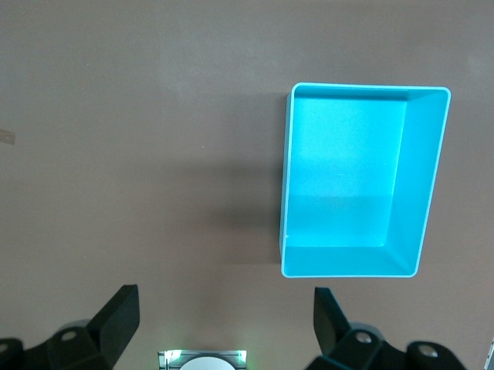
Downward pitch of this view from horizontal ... 75 degrees
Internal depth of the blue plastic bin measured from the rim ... 0.098 meters
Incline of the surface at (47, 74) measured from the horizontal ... 0 degrees
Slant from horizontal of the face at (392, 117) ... 1 degree
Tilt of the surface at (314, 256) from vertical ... 1 degree
